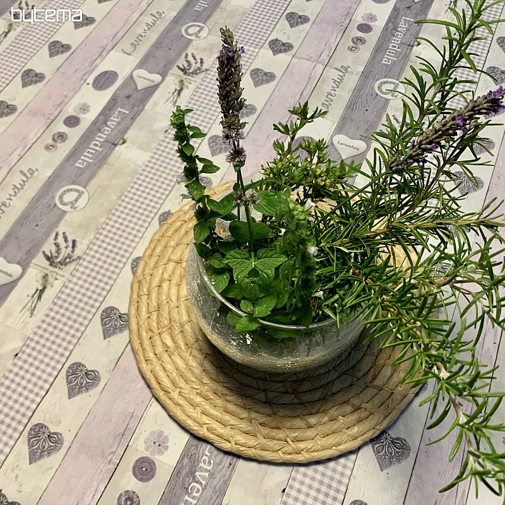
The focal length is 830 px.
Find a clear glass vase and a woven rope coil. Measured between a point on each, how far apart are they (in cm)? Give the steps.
Clear glass vase: at (267, 335), depth ≈ 63.2 cm
Woven rope coil: at (247, 391), depth ≈ 72.2 cm
Difference across the image ≈ 5.9 cm
Depth difference = 72.2 − 63.2 = 9.0 cm
Distance = √(difference across the image² + depth difference²) = √(5.9² + 9.0²) = 10.8 cm
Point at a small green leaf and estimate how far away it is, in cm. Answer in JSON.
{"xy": [243, 231], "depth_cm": 62.7}
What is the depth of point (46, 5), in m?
0.992
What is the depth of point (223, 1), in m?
0.998
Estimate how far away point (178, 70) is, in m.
0.941
